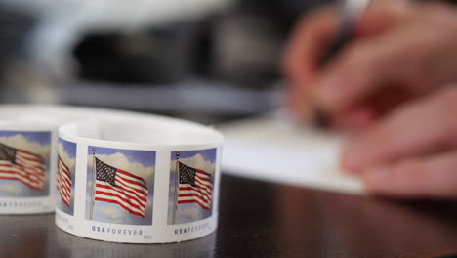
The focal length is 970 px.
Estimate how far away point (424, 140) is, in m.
0.353
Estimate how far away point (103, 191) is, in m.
0.261
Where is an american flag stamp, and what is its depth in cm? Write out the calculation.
Location: (120, 186)
Endpoints: (115, 149), (125, 224)
Size in pixels = √((125 - 115)² + (224 - 149)²) = 76 px
Real size ≈ 2.0 cm
Distance = focal length · real size / size in pixels = 970 · 2.0 / 76 = 25.5 cm
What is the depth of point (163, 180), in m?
0.262
